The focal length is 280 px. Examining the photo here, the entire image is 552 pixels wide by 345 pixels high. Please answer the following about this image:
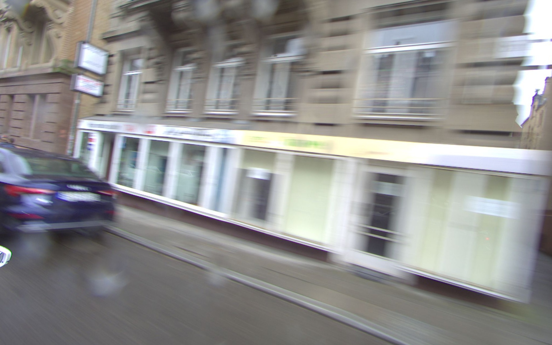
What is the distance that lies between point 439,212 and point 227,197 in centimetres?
410

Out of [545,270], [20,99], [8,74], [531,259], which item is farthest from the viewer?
[8,74]

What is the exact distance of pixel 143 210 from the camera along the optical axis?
817 centimetres

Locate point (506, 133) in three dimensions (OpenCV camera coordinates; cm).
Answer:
(340, -66, 422)

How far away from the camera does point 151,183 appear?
8216 millimetres

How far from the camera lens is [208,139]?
21.8 ft

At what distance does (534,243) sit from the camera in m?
13.0

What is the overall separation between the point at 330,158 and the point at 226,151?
269 centimetres

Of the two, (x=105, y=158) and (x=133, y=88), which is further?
(x=133, y=88)

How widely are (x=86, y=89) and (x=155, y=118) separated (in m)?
3.19

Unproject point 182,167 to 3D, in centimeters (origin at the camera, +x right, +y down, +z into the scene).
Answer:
(-253, -32, 761)

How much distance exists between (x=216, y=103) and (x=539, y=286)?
340 inches

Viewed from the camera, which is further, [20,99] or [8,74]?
[8,74]

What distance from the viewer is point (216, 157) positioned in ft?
21.6

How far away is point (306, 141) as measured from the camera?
533cm

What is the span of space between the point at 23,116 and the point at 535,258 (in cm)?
2222

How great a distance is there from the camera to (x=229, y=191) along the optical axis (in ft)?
20.7

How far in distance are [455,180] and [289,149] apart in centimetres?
282

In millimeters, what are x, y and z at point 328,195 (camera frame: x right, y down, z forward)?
(976, 282, 5434)

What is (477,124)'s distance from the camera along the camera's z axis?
434 centimetres

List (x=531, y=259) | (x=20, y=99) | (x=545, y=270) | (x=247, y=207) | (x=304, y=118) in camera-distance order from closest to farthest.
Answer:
(x=304, y=118)
(x=247, y=207)
(x=545, y=270)
(x=531, y=259)
(x=20, y=99)

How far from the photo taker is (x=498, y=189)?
4.15 m

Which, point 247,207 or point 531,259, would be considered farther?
point 531,259
